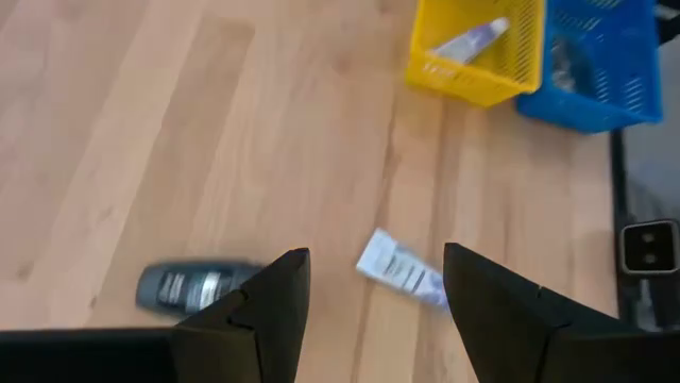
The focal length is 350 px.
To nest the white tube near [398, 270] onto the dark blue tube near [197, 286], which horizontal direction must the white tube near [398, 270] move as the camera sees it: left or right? Left.
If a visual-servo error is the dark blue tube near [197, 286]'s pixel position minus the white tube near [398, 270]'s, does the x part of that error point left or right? Left.
